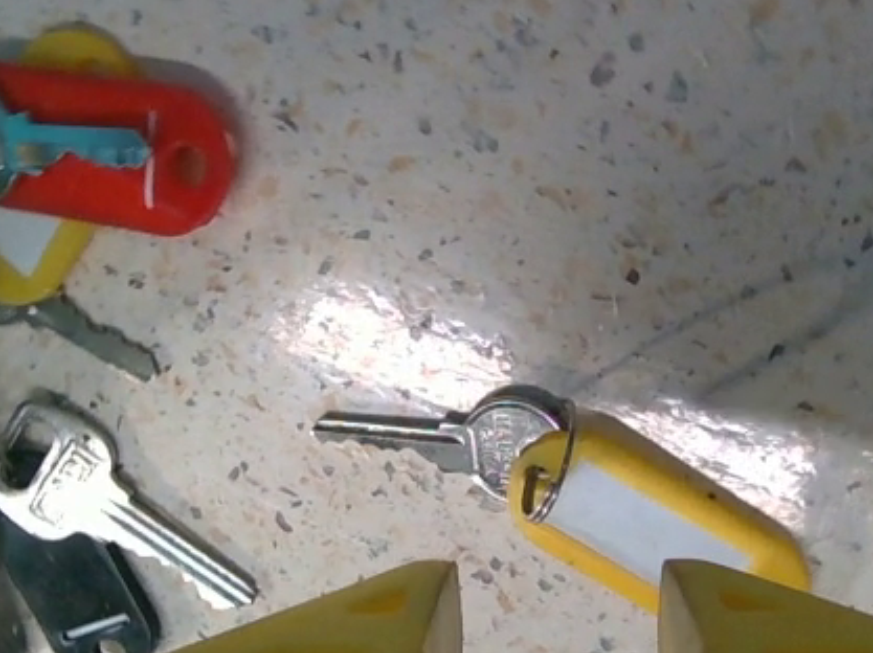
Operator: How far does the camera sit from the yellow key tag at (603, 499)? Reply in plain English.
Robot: The yellow key tag at (603, 499) sits 12.0 cm from the camera.
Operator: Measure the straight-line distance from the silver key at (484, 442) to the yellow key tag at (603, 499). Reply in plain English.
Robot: From the silver key at (484, 442) to the yellow key tag at (603, 499) it is 2.0 cm.
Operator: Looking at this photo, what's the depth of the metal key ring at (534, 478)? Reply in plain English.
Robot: From where the picture was taken, the metal key ring at (534, 478) is about 12.1 cm away.
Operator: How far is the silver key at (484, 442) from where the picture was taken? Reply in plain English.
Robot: The silver key at (484, 442) has a depth from the camera of 12.5 cm.
